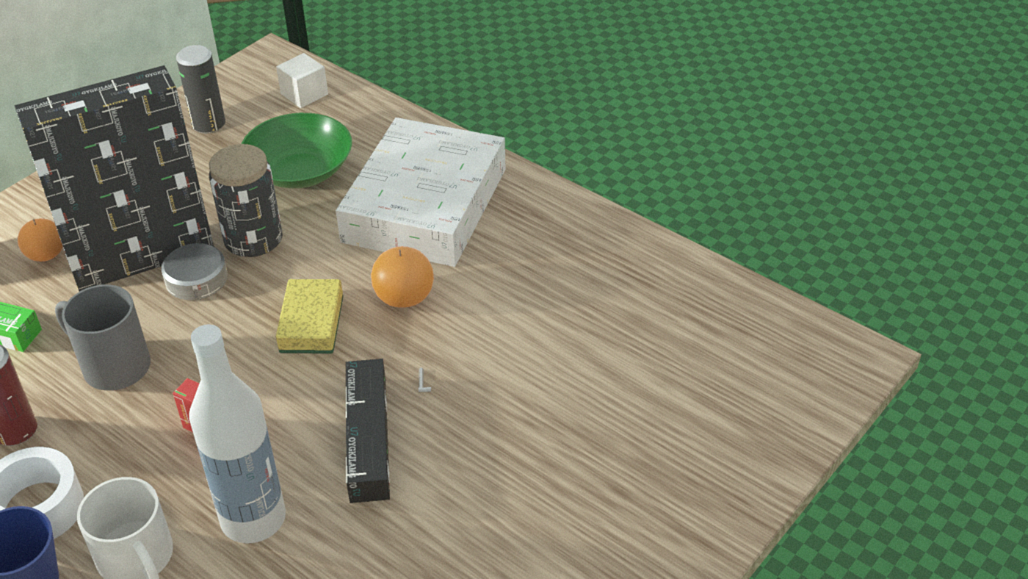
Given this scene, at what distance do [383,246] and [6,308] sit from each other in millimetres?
506

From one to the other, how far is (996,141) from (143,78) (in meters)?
2.416

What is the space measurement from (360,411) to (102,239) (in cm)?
46.0

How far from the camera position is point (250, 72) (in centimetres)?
214.7

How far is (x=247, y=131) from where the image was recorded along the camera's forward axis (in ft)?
6.660

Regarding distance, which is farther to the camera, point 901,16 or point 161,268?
point 901,16

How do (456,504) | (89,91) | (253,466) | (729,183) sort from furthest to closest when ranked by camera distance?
(729,183)
(89,91)
(456,504)
(253,466)

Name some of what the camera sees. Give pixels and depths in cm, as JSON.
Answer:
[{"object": "mug", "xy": [109, 347], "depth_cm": 159.0}, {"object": "box", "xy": [366, 431], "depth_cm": 153.3}]

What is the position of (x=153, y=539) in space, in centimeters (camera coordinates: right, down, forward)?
(-39.3, 27.3, 140.9)

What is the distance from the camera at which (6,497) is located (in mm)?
1510

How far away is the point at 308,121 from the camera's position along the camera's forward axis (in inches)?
78.19

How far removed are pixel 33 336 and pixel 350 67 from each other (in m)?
2.051

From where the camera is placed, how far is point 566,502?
4.934ft

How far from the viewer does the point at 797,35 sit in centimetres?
371.0

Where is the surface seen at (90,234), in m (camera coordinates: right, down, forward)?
(-0.564, -0.073, 1.719)

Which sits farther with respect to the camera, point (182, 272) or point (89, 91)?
point (182, 272)

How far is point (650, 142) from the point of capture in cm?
336.0

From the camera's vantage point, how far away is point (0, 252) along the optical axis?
6.013 ft
